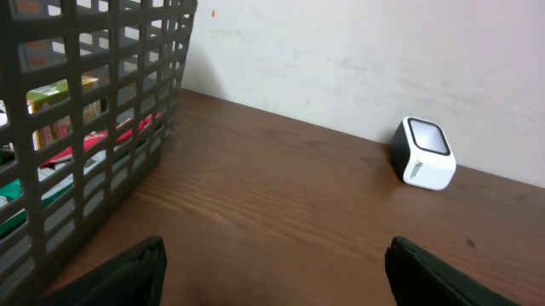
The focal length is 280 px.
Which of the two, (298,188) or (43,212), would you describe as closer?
(43,212)

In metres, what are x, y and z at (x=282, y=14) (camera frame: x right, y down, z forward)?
(0.014, -0.270, 0.533)

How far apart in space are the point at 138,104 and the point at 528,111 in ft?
2.347

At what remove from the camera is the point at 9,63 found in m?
0.115

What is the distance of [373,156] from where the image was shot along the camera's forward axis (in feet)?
1.835

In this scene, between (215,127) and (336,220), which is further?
(215,127)

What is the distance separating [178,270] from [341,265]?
0.571 feet

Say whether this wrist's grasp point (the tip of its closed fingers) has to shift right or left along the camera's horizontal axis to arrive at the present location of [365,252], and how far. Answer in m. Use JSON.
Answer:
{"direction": "right", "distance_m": 0.111}

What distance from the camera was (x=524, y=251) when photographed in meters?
0.412

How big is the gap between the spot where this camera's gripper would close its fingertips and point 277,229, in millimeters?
245

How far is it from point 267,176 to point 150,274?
333 millimetres

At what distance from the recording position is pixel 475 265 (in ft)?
1.179

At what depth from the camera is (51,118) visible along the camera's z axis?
0.150 meters

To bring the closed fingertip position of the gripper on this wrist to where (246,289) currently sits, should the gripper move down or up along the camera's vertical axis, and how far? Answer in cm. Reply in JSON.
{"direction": "down", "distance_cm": 9.5}

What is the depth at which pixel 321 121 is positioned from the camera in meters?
0.622

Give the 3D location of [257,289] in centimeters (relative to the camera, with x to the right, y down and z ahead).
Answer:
(-1.6, 13.0, 26.2)

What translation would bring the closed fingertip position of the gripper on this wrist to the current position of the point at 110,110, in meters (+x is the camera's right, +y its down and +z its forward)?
(-0.126, -0.067, 0.116)

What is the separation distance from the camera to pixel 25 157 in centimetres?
14.2

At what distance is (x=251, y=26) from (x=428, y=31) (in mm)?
337

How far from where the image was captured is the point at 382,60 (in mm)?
546

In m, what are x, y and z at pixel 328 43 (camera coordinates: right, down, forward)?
(0.106, -0.217, 0.545)

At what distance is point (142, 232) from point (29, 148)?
166 millimetres

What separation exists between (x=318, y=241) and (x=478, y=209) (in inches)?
13.47

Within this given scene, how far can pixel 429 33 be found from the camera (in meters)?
0.513

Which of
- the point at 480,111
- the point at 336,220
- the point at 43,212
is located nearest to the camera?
the point at 43,212

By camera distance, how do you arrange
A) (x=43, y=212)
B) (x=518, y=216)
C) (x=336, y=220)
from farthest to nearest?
(x=518, y=216) > (x=336, y=220) > (x=43, y=212)

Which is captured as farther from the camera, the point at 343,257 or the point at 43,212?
the point at 343,257
